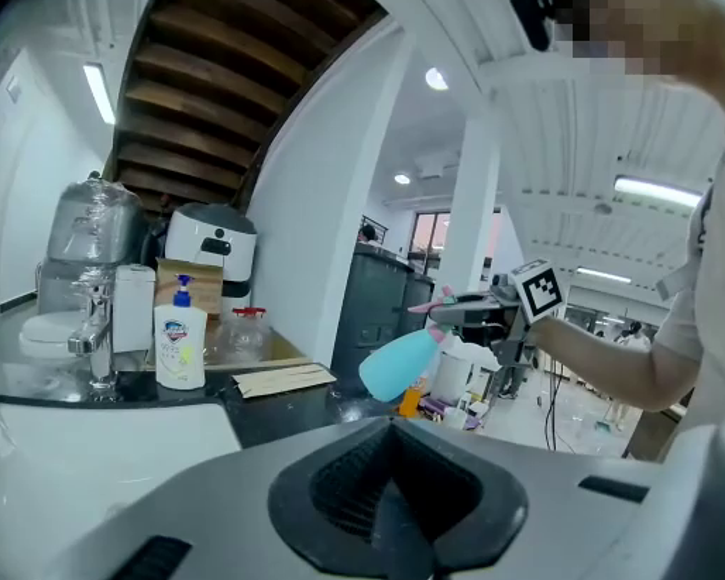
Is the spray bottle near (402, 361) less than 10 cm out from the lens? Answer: No.
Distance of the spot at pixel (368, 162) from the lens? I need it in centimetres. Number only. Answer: 84.9
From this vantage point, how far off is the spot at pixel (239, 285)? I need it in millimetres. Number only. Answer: 1201
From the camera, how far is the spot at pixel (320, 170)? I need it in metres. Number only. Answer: 1.024
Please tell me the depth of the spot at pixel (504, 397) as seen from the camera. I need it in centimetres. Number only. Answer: 246.6
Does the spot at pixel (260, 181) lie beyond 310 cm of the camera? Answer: No.
